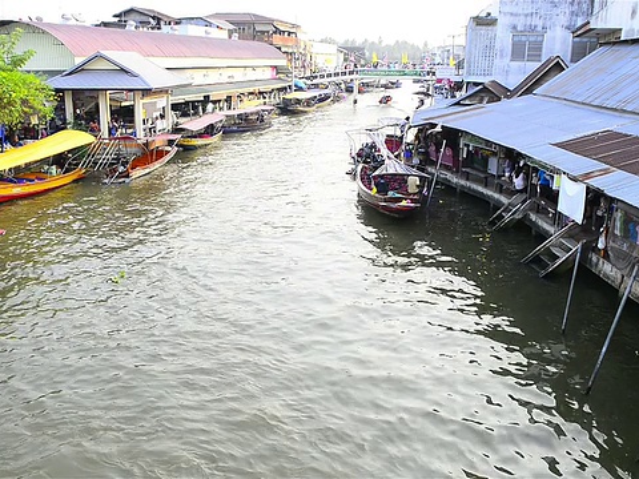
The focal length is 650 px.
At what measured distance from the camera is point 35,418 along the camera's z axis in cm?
1147

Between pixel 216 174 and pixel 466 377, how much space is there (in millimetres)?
23022

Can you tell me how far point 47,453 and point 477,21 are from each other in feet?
136

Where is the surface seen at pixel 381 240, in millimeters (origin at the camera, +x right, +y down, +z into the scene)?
(2119, 23, 22628)

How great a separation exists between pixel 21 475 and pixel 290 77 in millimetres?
73456

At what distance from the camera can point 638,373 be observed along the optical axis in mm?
13394

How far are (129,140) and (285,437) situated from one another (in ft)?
89.0

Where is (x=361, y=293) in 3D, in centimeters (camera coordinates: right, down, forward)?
(112, 145, 1769)

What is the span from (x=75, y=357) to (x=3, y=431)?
276 centimetres

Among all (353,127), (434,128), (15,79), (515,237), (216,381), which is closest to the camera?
(216,381)

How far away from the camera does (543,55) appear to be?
3894 cm

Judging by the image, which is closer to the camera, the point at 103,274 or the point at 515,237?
the point at 103,274

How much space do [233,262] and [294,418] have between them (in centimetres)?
867

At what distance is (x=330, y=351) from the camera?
14.3m

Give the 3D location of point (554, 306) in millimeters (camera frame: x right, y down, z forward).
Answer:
(5846, 1677, 16644)

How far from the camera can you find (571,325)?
1564cm

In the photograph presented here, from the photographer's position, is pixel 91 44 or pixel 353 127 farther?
pixel 353 127

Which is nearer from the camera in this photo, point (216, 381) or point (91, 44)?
point (216, 381)

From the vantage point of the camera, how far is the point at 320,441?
11.1 meters

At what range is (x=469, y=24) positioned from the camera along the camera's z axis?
149ft

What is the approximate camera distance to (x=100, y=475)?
10.1 meters

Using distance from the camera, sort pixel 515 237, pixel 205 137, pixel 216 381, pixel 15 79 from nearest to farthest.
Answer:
1. pixel 216 381
2. pixel 515 237
3. pixel 15 79
4. pixel 205 137

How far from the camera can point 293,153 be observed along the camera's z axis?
136 feet
